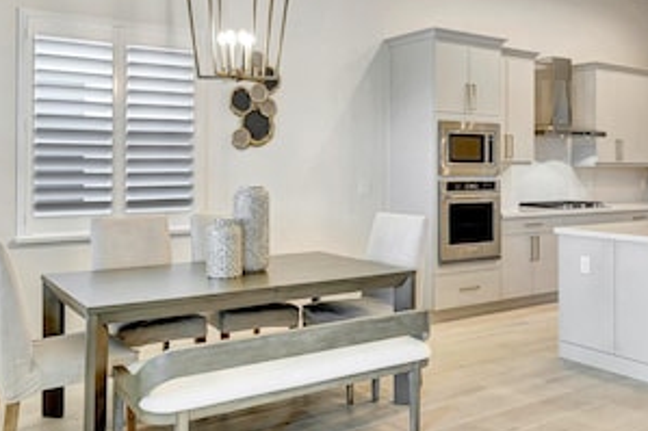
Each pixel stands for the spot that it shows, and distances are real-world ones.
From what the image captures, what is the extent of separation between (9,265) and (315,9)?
10.9ft

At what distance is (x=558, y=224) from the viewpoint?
20.4ft

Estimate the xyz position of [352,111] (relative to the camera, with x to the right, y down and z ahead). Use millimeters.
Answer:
(226, -842, 5478)

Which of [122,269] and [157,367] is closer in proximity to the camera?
[157,367]

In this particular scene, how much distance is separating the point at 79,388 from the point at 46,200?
3.66 ft

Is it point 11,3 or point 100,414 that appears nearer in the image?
point 100,414

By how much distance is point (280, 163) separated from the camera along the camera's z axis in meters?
5.08

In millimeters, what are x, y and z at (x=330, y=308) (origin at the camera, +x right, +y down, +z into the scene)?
(36, 504, 3909)

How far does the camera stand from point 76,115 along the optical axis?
422 centimetres

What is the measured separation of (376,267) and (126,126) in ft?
6.28

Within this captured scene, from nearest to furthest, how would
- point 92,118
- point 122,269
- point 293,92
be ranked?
1. point 122,269
2. point 92,118
3. point 293,92

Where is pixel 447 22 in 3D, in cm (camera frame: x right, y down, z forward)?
(110, -173, 602)

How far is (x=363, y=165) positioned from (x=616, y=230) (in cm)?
203

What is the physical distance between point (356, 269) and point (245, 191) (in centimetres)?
69

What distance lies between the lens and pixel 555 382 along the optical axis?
4063 millimetres

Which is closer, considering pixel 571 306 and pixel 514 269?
pixel 571 306

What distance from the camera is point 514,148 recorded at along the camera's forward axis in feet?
20.0

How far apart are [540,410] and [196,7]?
3280mm

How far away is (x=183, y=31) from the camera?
4.58 metres

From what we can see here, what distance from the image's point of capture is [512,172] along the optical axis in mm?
6707

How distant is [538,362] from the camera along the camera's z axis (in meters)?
4.43

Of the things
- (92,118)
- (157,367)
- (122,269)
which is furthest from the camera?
(92,118)

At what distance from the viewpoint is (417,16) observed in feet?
19.1
